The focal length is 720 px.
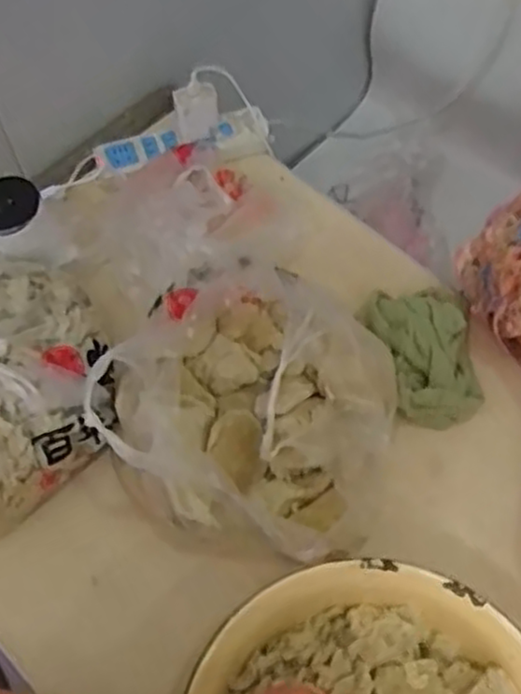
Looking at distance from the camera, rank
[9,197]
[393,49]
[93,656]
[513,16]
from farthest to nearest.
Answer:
[393,49]
[513,16]
[9,197]
[93,656]

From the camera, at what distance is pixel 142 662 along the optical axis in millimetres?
609

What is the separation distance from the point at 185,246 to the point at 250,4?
0.875 meters

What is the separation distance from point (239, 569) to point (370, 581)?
0.434ft

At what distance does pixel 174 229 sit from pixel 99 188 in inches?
6.26

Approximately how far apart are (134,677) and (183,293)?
33.2 cm

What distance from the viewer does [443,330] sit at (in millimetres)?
684

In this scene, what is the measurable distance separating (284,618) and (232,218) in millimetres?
394

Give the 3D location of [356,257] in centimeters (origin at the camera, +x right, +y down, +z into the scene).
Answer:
(10.0, -9.3, 76.7)

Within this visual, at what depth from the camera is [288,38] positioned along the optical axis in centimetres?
147.2

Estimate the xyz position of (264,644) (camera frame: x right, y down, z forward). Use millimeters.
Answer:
(3, 230, 551)

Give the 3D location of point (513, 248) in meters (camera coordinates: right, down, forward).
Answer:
(0.237, -0.092, 0.691)

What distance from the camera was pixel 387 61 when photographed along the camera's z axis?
1.218m

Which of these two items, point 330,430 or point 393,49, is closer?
point 330,430

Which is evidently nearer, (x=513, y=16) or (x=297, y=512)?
(x=297, y=512)

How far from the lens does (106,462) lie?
26.49 inches

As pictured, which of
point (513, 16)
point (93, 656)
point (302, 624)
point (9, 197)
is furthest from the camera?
point (513, 16)

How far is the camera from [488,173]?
3.729 feet

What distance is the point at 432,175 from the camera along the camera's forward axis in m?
1.162

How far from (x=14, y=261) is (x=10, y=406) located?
158mm

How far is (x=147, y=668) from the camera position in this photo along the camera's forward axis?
609mm

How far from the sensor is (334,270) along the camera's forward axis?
764mm

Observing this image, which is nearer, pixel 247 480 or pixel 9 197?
pixel 247 480
